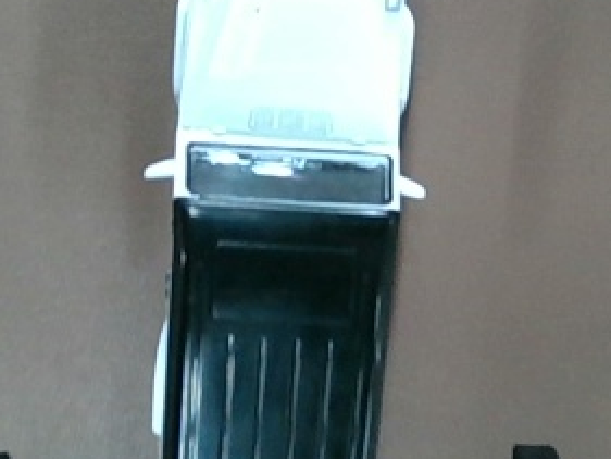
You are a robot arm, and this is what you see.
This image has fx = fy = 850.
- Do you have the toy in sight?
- Yep
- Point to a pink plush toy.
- This image doesn't seem to have a pink plush toy in it.
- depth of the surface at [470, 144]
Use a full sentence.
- The surface at [470, 144] is at a depth of 8.2 in.
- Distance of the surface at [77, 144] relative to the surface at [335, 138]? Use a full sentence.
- Measured point to point, the surface at [335, 138] and the surface at [77, 144] are 2.7 in apart.
